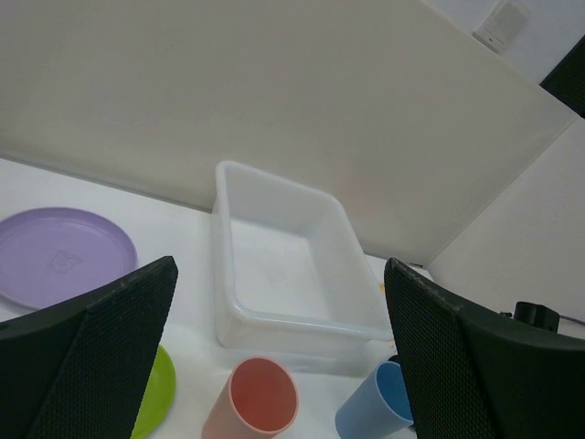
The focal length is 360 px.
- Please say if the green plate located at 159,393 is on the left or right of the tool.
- In this image, the green plate located at 159,393 sits on the gripper's left.
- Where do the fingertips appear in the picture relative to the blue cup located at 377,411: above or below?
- In the picture, the fingertips are above the blue cup located at 377,411.
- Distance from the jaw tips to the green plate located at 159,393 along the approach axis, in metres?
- In the gripper's forward direction, the gap from the tips to the green plate located at 159,393 measures 0.039 m.
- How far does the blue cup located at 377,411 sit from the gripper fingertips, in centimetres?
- The blue cup located at 377,411 is located 42.9 cm from the end effector's fingertips.
